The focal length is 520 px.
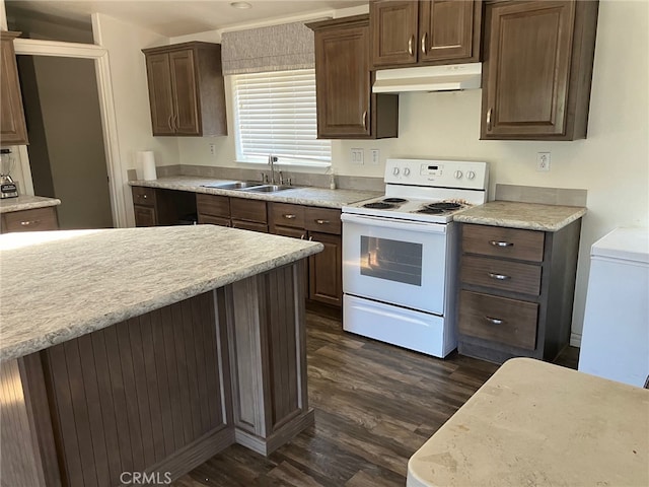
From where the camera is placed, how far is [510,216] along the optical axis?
286 centimetres

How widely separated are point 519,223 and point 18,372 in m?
2.33

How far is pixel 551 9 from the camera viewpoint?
8.71ft

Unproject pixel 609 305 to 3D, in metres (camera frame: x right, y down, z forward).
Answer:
(1.37, 0.30, 2.47)

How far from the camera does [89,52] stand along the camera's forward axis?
4512mm

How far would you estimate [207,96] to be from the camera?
463cm

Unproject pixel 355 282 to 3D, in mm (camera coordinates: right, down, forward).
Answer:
(201, 254, 3357)

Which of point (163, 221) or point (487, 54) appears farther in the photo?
point (163, 221)

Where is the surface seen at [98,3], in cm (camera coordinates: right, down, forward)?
(-186, -198, 426)

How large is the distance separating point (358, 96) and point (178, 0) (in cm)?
173

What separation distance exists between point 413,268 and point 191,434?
157cm

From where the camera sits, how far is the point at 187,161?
533 centimetres

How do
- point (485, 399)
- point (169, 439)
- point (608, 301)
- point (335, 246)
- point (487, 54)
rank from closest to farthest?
point (485, 399) < point (169, 439) < point (608, 301) < point (487, 54) < point (335, 246)

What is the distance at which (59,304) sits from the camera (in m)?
1.50

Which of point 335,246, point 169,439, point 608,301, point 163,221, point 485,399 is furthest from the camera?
point 163,221

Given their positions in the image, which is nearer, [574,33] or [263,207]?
[574,33]

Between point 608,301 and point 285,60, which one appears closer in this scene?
point 608,301

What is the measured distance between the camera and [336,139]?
3.83 m

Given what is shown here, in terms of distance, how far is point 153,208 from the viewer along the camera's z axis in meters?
4.82

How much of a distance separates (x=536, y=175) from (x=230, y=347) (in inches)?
85.6

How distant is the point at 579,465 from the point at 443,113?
2.99 metres

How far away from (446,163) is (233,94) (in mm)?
2281

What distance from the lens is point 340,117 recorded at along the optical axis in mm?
3662
